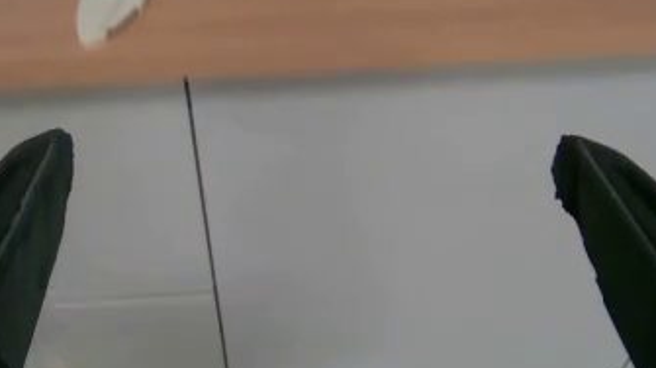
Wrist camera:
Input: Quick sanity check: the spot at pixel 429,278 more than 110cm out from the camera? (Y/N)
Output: N.
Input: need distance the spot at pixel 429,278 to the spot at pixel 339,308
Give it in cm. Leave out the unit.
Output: 8.4
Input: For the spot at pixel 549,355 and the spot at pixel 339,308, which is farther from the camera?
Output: spot at pixel 549,355
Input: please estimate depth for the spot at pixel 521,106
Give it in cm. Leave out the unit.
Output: 40.6
